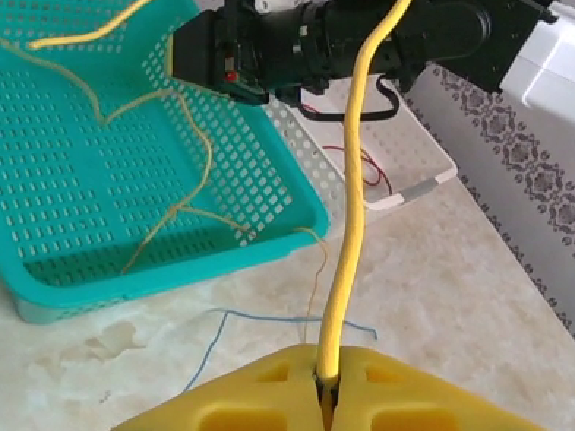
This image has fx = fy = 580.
In this photo, of the spot at pixel (521,339) and the spot at pixel (309,316), the one closer to the camera is the spot at pixel (309,316).
Between the spot at pixel (408,348) and the spot at pixel (561,62), the one closer to the camera is the spot at pixel (561,62).
The spot at pixel (309,316) and the spot at pixel (521,339) sit about 31.0 cm from each other.
Taking depth into account, the spot at pixel (224,120) and the spot at pixel (242,398) are 50.4 cm apart.
A straight line from the spot at pixel (561,62) to the spot at pixel (408,348) would be 37.4 cm long.
Looking through the camera, the spot at pixel (224,120) is about 56.4 cm away.
